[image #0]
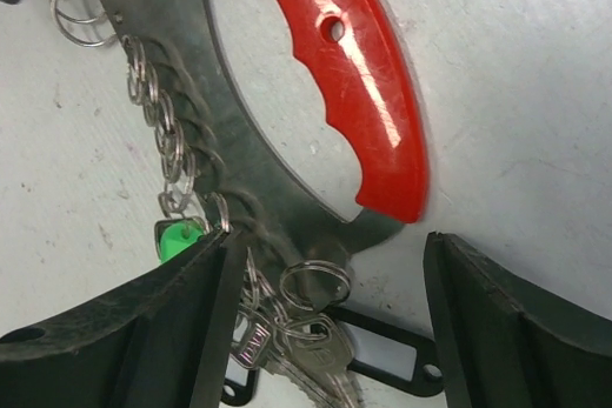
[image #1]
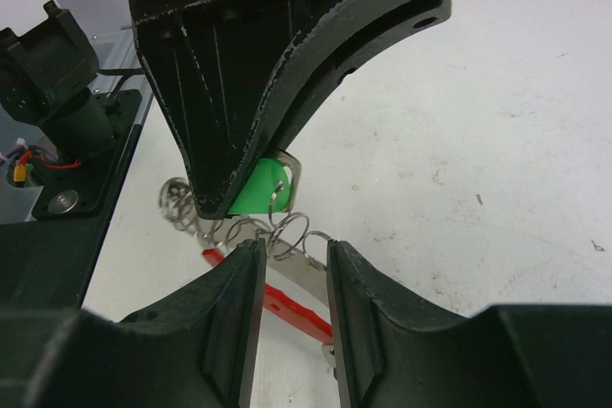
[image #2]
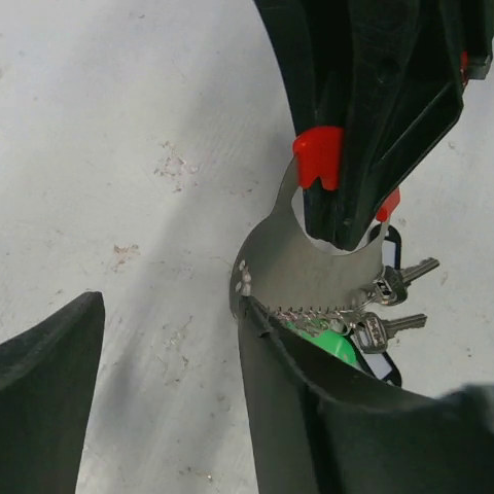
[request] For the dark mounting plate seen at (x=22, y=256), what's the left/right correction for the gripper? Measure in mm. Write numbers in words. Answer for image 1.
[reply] left by two hundred fifty-seven millimetres
